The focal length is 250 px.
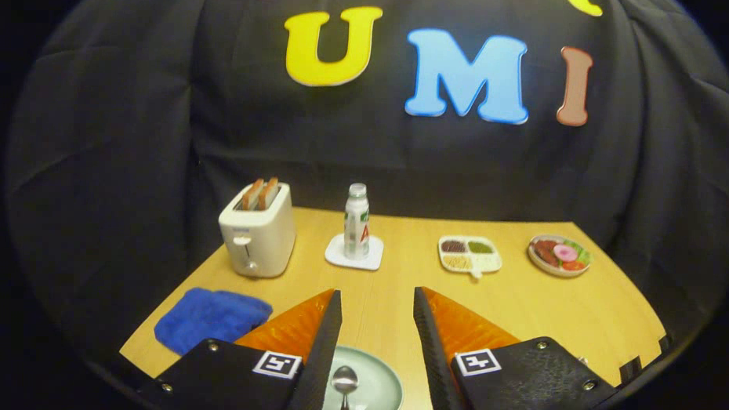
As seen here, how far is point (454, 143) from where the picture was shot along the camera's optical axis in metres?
0.613

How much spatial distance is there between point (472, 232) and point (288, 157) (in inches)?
23.00

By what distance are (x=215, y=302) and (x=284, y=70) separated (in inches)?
25.34

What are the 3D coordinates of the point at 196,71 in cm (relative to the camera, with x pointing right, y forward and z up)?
(-58.5, 58.6, 49.1)

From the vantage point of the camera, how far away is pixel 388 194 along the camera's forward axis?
71.0 centimetres

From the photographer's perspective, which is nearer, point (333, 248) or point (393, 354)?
point (393, 354)

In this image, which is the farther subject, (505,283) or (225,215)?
(505,283)

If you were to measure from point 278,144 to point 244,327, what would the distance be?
56.0cm

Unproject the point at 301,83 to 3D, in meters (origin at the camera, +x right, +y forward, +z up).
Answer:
(-0.175, 0.585, 0.366)

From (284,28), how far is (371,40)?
10.30 inches

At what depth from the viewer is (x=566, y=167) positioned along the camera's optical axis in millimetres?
587

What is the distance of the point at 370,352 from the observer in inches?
13.53

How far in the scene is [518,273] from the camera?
505mm

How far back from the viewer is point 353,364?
290 millimetres

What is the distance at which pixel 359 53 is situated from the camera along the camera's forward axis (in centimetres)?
52.7

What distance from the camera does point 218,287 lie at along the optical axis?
422 millimetres

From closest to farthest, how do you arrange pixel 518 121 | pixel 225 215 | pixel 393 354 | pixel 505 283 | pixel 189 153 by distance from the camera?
1. pixel 393 354
2. pixel 225 215
3. pixel 505 283
4. pixel 518 121
5. pixel 189 153
